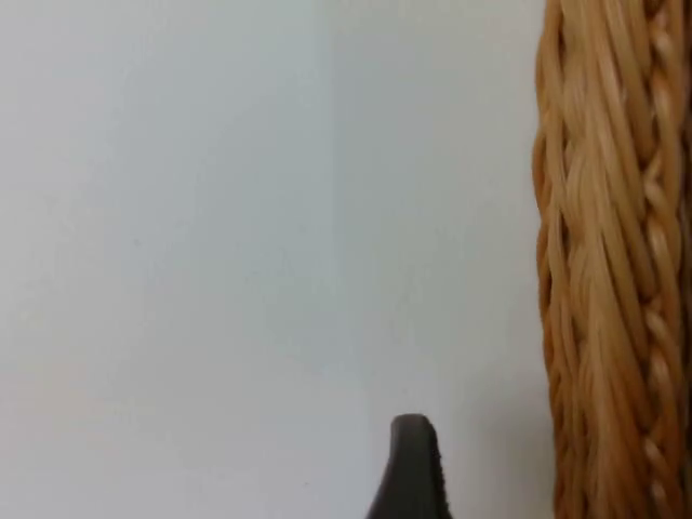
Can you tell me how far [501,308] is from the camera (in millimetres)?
194

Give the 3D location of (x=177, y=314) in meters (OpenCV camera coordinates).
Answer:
(-0.045, 0.011, 0.176)

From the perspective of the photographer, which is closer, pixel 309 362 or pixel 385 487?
pixel 385 487

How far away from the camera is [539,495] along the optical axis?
0.662ft

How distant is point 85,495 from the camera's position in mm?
176

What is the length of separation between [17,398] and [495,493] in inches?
5.37

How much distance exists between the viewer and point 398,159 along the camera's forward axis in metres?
0.186

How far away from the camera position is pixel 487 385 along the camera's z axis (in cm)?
19.7

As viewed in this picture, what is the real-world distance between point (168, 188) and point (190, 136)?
14 mm

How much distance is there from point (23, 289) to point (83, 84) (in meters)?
0.052

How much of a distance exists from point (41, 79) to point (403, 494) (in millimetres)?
131

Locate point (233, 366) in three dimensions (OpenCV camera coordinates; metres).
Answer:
(-0.032, 0.026, 0.181)

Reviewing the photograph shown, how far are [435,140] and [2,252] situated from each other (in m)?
0.115

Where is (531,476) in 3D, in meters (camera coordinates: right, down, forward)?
(0.055, 0.062, 0.201)

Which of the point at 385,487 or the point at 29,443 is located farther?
the point at 29,443

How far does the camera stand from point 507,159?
0.617ft

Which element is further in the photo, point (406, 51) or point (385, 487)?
point (406, 51)

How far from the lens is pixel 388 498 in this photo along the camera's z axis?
0.087 meters

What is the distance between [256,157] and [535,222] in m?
0.081

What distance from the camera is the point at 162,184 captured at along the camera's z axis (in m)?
0.170

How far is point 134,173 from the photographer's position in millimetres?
168
